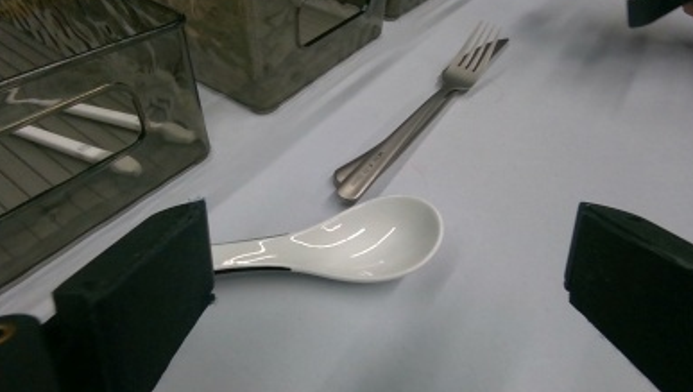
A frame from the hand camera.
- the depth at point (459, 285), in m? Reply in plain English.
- The distance from the camera to point (459, 285) is 0.178m.
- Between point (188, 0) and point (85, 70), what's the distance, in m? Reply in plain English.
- The real-world distance between point (188, 0) and point (85, 70) is approximately 0.095m.
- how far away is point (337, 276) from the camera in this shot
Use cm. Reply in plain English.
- The range from the camera to point (337, 276) is 17.1cm.
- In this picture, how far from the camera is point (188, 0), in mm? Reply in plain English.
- The z-distance from the camera to point (188, 0) is 218mm.
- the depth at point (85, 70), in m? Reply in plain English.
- From the viewpoint of this photo, point (85, 70) is 0.147m away.
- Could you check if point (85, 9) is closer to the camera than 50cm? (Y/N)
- Y
